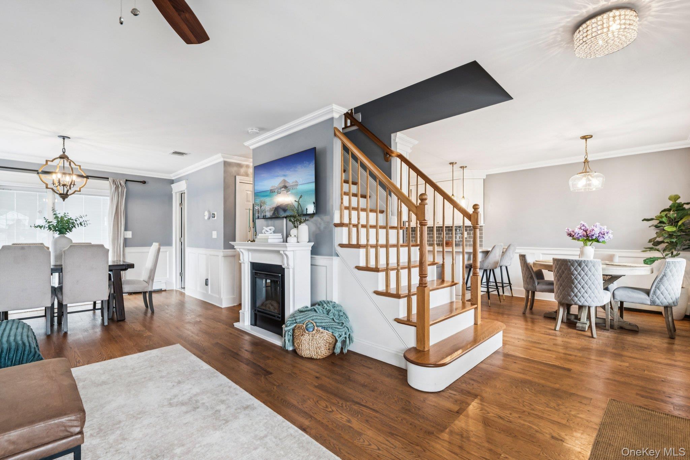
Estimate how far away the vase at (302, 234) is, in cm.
329.2
